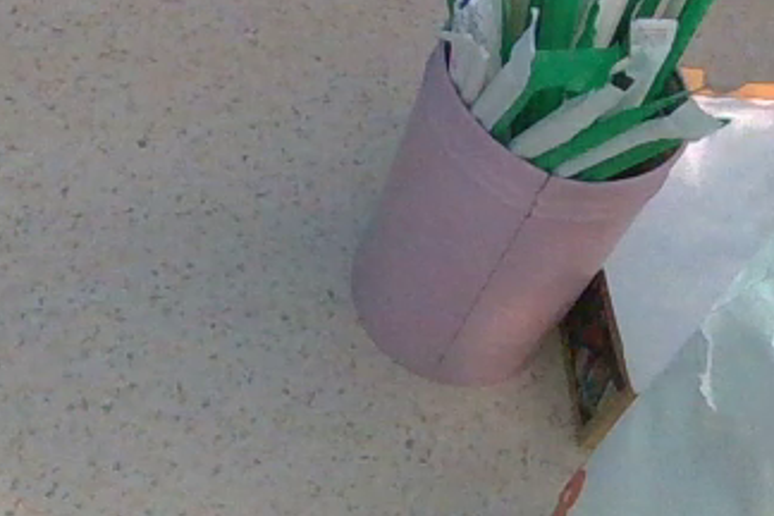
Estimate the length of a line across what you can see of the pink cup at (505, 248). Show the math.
Real span ≈ 9.3 cm
Edges: (385, 187), (583, 288)
Apparent span = √((583 − 385)² + (288 − 187)²) = 222 px
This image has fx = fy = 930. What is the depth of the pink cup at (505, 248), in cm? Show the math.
Depth = focal length × real span ÷ apparent span = 930 × 9.3 ÷ 222 = 39.0 cm
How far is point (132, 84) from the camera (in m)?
0.499
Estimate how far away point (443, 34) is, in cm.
30.5
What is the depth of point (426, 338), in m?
0.420
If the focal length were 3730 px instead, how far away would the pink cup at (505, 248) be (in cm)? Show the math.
Depth = focal length × real span ÷ apparent span = 3730 × 9.3 ÷ 222 = 156.3 cm
